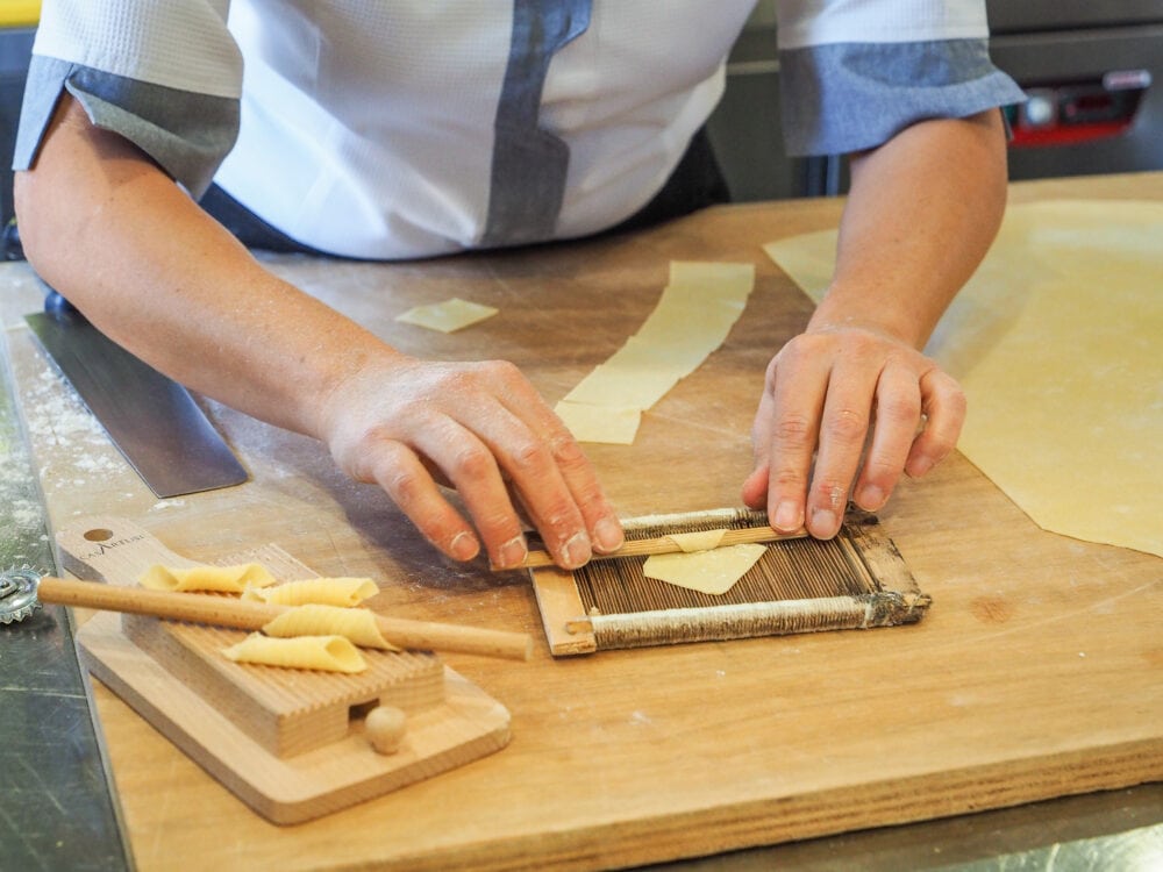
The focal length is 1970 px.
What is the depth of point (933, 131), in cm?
133.8
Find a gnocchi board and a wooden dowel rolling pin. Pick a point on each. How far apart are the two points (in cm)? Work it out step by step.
Gnocchi board: at (270, 705), depth ~ 84.6 cm
Wooden dowel rolling pin: at (266, 614), depth ~ 89.2 cm
Gap in the image plane ~ 3.6 cm
Depth gap = 89.2 - 84.6 = 4.6 cm
Total distance = sqrt(gap in the image plane**2 + depth gap**2) = sqrt(3.6**2 + 4.6**2) = 5.8 cm
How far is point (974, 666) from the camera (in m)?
0.949
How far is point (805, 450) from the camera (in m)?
1.075
